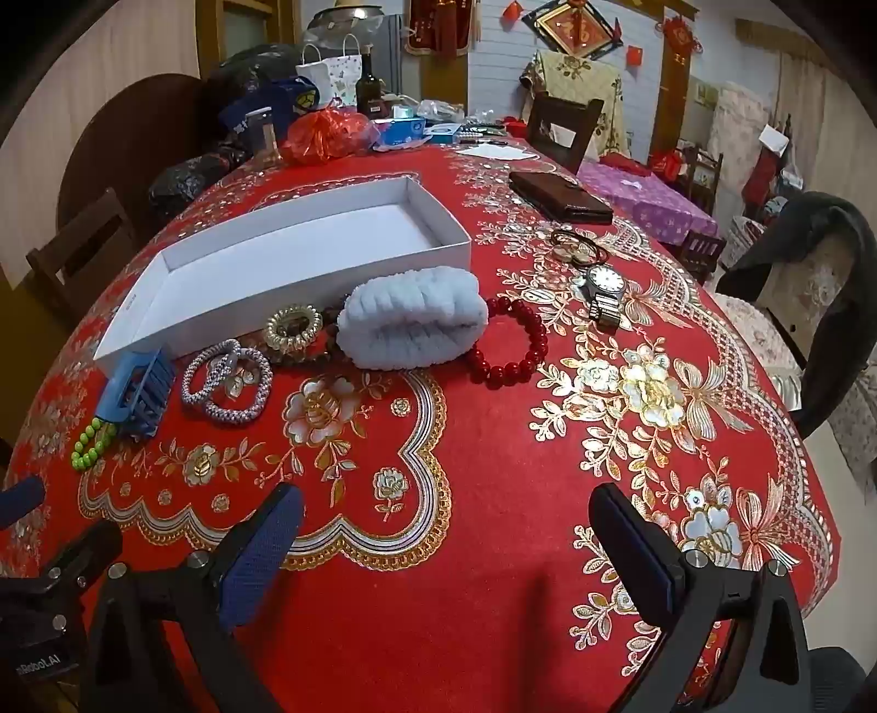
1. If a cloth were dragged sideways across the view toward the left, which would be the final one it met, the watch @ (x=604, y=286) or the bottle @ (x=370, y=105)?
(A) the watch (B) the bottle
(B) the bottle
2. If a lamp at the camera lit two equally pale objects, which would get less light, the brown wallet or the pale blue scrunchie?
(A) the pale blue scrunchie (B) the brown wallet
(B) the brown wallet
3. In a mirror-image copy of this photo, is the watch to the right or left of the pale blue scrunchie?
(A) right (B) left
(B) left
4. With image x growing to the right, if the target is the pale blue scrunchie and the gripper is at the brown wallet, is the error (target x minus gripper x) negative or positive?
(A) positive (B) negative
(B) negative
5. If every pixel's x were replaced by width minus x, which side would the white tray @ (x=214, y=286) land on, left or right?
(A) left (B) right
(B) right
